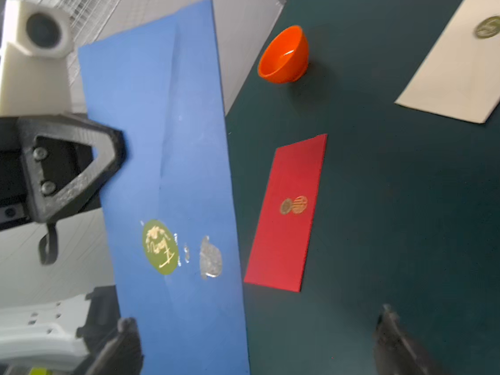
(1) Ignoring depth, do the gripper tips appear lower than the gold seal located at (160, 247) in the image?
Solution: yes
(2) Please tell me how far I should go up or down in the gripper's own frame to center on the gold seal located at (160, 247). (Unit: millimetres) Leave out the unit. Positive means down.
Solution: 29
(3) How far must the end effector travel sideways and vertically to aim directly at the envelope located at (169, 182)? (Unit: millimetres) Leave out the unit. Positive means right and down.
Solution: (-46, -8)
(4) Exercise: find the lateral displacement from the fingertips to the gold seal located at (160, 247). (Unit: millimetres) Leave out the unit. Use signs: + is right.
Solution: -54
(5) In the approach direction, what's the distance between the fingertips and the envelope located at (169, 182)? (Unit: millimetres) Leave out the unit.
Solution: 79
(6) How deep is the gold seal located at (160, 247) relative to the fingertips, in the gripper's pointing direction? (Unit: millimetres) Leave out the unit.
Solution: 73
